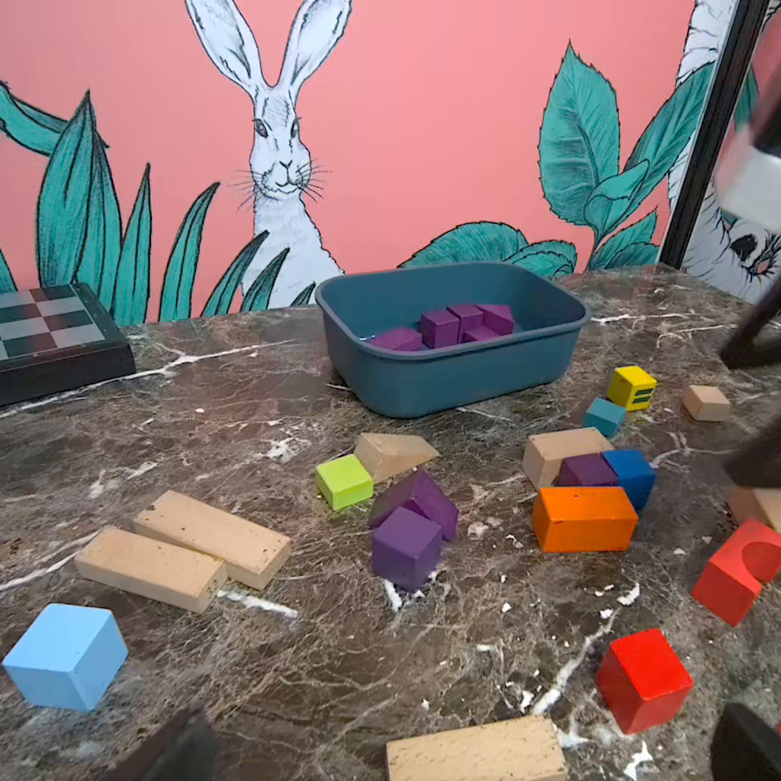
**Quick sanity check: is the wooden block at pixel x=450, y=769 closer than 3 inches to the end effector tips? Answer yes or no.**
no

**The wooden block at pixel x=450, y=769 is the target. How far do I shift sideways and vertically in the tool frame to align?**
0.2 inches to the left; 4.7 inches down

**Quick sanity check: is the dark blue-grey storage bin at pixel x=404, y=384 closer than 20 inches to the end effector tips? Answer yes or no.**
yes

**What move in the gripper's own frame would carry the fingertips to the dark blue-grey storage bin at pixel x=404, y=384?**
1.7 inches to the left; 2.3 inches down; 12.7 inches forward

